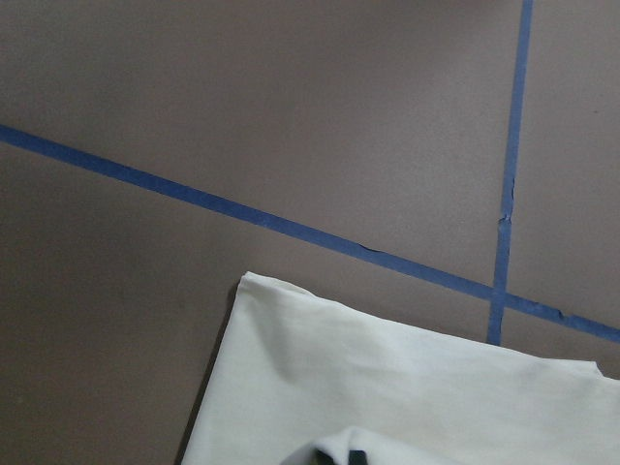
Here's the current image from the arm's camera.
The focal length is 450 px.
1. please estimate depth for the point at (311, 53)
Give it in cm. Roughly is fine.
34
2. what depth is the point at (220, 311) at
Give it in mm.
266
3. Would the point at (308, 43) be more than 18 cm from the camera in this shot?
yes
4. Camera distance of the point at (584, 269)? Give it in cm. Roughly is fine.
33
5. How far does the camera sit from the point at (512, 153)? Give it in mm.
349
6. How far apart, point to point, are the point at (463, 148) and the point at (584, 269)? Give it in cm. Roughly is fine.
12
